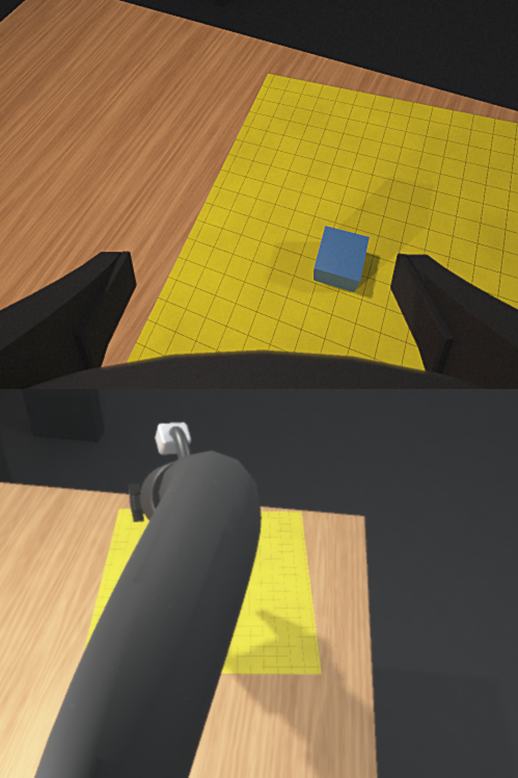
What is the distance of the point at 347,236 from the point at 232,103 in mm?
196

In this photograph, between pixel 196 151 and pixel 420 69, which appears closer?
pixel 196 151

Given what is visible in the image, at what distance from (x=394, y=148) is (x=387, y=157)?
12mm

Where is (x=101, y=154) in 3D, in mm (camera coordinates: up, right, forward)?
(41, -163, 365)

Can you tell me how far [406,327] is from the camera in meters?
0.256

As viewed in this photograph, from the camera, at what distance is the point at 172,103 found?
384 millimetres

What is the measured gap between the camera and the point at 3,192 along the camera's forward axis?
35.9cm

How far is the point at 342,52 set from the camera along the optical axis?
1371mm

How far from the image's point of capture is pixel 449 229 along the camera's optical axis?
0.284 metres

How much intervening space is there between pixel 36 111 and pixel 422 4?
1543mm

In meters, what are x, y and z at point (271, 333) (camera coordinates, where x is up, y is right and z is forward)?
(-0.105, 0.009, 0.266)

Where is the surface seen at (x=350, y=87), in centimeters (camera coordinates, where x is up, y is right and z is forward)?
(11.0, 9.4, 36.2)

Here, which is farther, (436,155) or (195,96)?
(195,96)

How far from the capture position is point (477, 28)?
1338mm

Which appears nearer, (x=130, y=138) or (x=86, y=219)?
(x=86, y=219)

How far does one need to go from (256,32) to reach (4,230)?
137.1 cm

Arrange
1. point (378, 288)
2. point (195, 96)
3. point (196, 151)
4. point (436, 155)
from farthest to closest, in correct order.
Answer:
point (195, 96) → point (196, 151) → point (436, 155) → point (378, 288)

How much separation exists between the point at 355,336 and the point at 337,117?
20.2cm

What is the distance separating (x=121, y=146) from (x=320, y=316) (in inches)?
10.13

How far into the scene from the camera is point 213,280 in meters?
0.290

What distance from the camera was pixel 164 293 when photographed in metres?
0.290

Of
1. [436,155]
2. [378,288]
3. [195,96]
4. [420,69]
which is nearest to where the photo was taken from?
[378,288]

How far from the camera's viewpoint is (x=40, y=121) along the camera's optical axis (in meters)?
0.397
